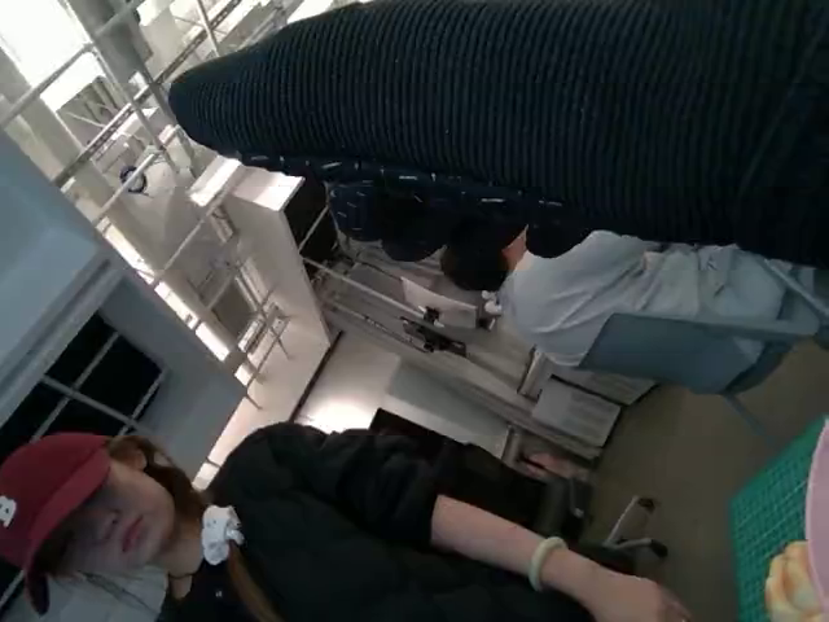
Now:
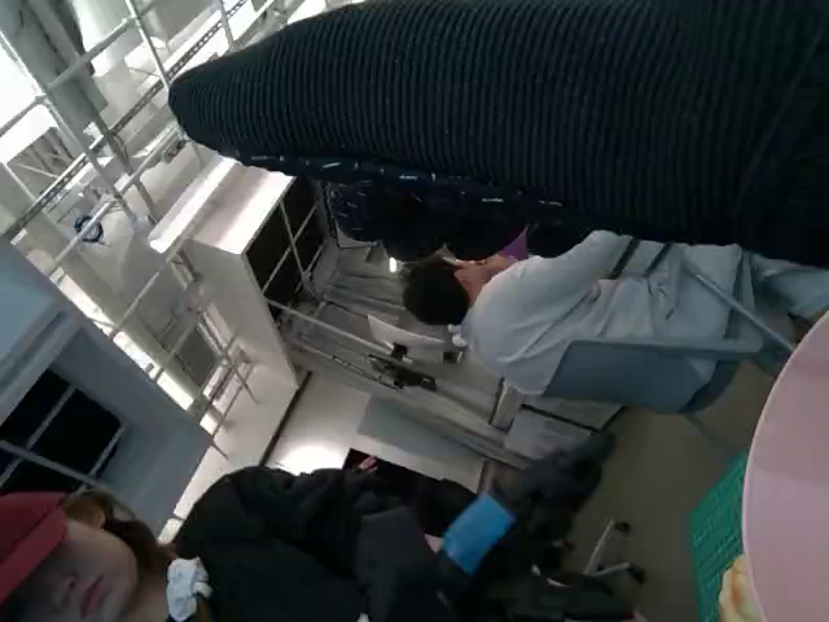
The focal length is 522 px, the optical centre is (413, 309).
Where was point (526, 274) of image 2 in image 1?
hidden
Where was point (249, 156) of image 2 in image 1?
on the gripper
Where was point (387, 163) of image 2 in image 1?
on the gripper
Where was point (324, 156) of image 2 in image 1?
on the gripper
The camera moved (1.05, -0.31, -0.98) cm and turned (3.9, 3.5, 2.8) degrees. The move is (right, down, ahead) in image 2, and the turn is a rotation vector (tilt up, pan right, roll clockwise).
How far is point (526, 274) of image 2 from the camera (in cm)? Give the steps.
Match in image 1: hidden, so can't triangulate
Depth by eye ≈ 108.5 cm
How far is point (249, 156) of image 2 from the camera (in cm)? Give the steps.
Match in image 1: it moves with the camera, so can't triangulate
Depth by eye ≈ 8.5 cm
